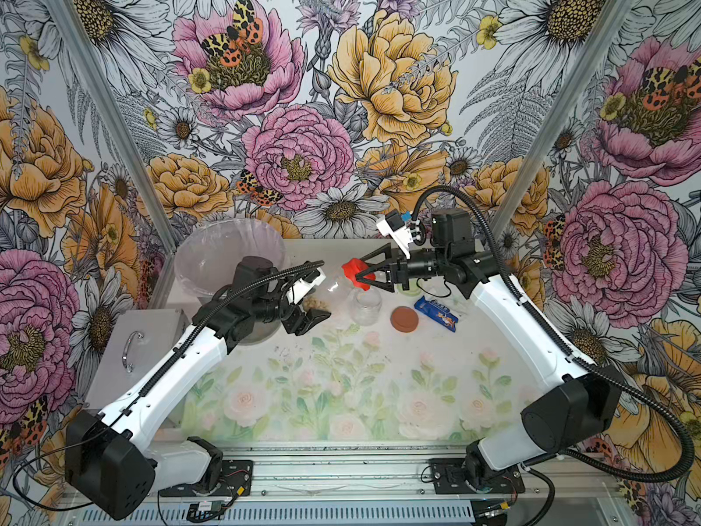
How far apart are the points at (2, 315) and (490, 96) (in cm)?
119.1
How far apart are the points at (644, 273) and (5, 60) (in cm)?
130.1
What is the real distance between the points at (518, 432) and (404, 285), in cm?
30.1
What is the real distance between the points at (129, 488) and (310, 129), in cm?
89.0
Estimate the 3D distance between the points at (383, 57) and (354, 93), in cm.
10.6
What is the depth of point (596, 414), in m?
0.465
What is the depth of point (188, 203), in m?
1.146
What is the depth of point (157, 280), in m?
1.179
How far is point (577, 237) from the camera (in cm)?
86.3
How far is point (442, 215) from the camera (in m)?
0.603
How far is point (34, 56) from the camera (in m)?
0.668
